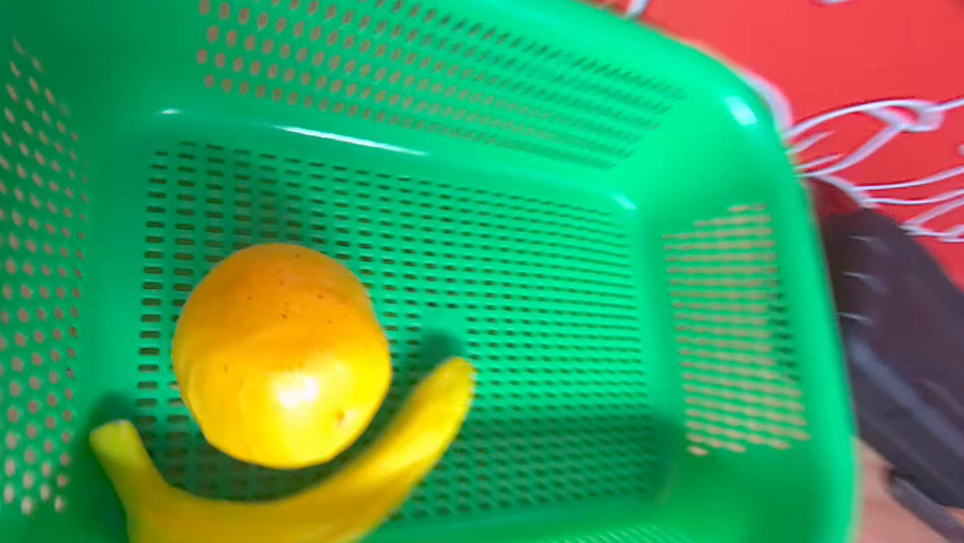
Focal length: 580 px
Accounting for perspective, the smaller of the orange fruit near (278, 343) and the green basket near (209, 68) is the orange fruit.
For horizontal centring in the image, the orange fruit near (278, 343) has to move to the right.
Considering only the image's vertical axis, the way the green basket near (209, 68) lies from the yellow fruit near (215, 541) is up.
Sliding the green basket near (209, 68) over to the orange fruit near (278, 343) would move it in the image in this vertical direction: down.
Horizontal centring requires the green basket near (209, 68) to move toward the right.
